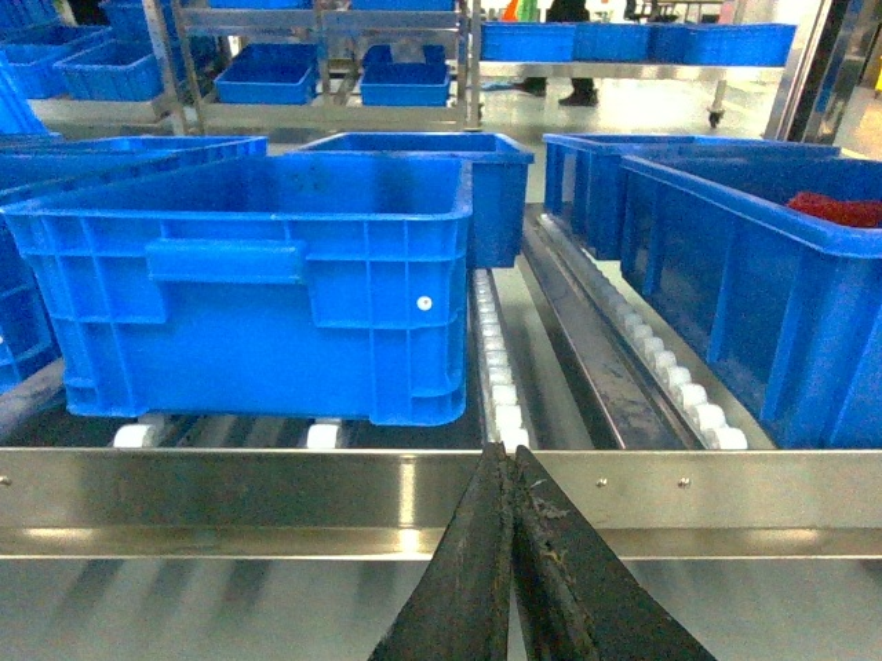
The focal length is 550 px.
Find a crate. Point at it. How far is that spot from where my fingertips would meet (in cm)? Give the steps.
Where the fingertips would meet: pixel (498, 469), depth: about 10.1 cm
Crate: pixel (263, 282), depth: about 36.0 cm
Ahead = object depth - fingertip depth = 36.0 - 10.1 = 25.9 cm
Right of the fingertips: about -13.0 cm
Down from the fingertips: about -6.3 cm
Distance = sqrt(ahead^2 + right^2 + down^2) = sqrt(25.9^2 + (-13.0)^2 + (-6.3)^2) = 29.7 cm
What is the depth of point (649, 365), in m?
0.581
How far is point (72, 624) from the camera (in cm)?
65.9
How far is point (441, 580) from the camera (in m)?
0.076
